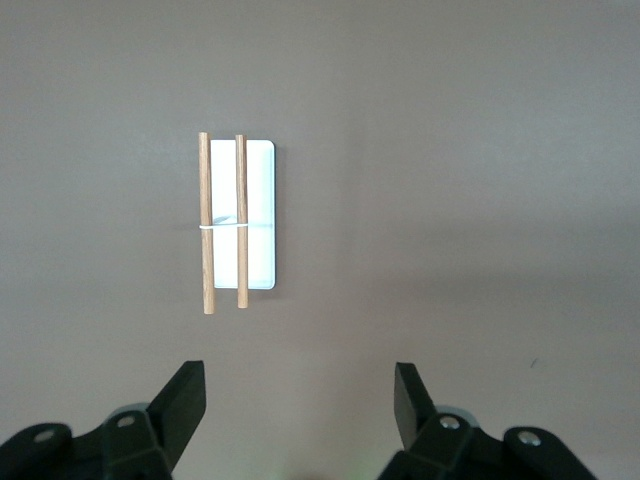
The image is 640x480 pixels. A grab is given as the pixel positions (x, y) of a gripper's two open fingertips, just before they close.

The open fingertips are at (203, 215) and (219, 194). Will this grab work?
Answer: No

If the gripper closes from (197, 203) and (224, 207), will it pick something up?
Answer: Yes

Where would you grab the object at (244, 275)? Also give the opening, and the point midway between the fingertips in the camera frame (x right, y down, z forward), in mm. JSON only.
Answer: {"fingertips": [[229, 212], [231, 237]], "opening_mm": 35, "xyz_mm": [-130, -27, 544]}

